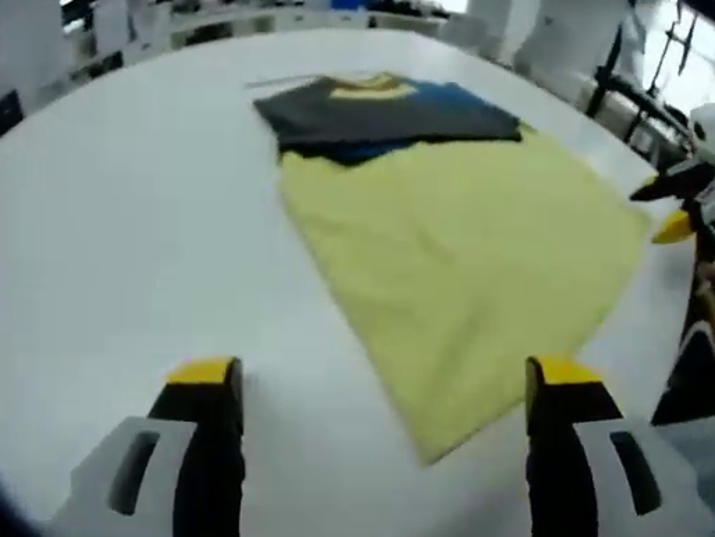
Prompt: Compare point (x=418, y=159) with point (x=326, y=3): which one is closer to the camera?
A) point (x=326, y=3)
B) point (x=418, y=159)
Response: B

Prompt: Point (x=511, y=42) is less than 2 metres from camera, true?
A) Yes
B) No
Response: B

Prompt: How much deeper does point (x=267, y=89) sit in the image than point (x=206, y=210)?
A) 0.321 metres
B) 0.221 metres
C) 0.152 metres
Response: C

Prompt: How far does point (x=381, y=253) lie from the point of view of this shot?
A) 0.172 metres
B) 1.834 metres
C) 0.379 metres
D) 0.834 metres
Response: A

